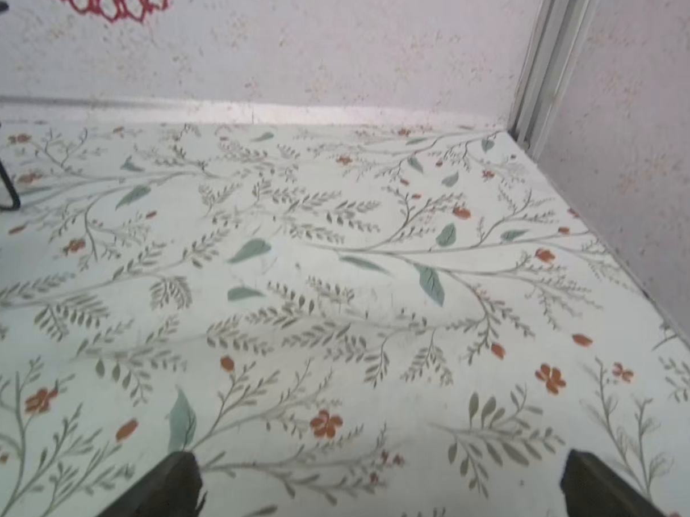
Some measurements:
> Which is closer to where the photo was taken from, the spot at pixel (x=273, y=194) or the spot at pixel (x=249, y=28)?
spot at pixel (x=273, y=194)
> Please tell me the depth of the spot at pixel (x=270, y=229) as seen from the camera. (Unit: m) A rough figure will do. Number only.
0.30
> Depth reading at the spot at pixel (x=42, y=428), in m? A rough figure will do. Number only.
0.19
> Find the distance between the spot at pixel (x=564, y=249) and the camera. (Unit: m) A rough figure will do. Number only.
0.29
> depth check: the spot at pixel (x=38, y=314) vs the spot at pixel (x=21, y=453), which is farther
spot at pixel (x=38, y=314)
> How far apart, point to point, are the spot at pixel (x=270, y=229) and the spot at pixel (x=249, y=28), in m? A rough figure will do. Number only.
0.24
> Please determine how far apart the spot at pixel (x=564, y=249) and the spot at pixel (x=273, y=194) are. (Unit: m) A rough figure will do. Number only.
0.24
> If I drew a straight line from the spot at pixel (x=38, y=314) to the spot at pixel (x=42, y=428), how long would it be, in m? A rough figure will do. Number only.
0.07
